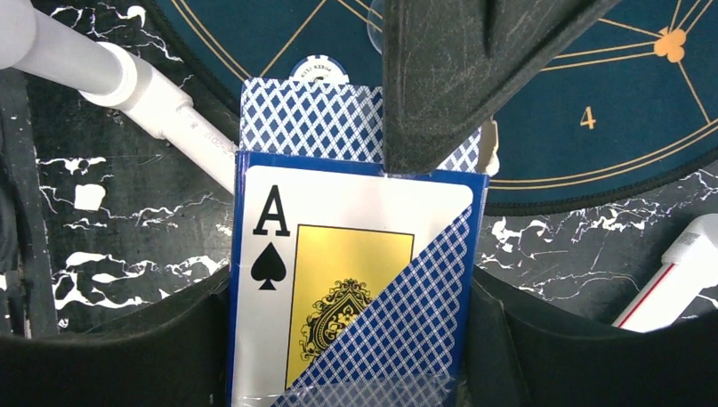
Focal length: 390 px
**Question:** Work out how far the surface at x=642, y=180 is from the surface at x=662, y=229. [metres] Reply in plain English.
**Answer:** Between the surface at x=642, y=180 and the surface at x=662, y=229, the distance is 0.043 metres.

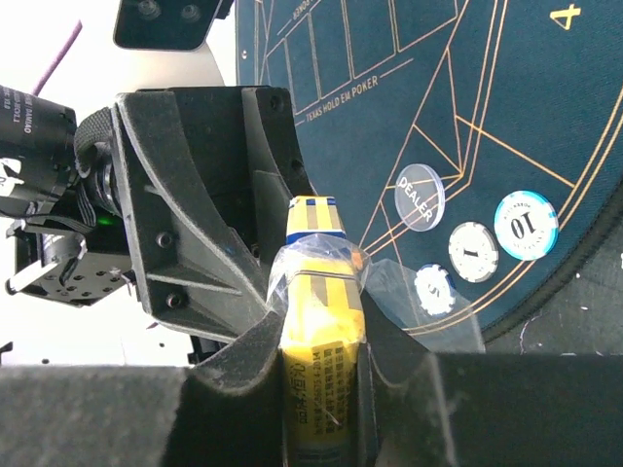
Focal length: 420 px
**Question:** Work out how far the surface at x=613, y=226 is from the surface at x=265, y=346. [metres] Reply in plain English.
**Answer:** Between the surface at x=613, y=226 and the surface at x=265, y=346, the distance is 0.193 metres.

